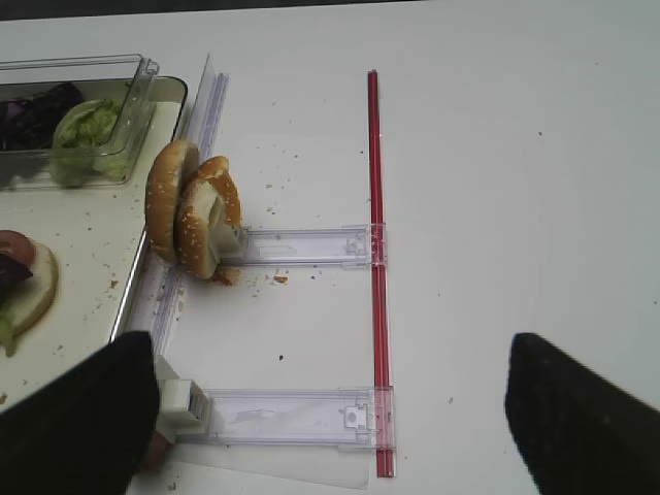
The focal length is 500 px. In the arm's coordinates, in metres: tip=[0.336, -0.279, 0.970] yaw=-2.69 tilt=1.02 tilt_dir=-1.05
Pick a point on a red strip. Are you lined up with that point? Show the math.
Red strip: pixel (378, 288)
Going straight down, the gripper lands: below the picture
Offset right in the picture ≈ 0.013 m
Offset up in the picture ≈ 0.142 m
Picture right, in the arm's axes = (cos(yaw), sin(yaw)) = (cos(-2.69), sin(-2.69)) = (-0.900, -0.436)
Picture up, in the arm's axes = (-sin(yaw), cos(yaw)) = (0.436, -0.900)
Move = offset right * picture right + offset up * picture up = 0.013 * (-0.900, -0.436) + 0.142 * (0.436, -0.900) = (0.050, -0.133) m
Goal = tip + move = (0.336, -0.279) + (0.050, -0.133) = (0.386, -0.412) m
Distance to move = sqrt(0.050^2 + (-0.133)^2) = 0.142 m
Lined up (within 0.02 m)? 0.142 >= 0.02, so no
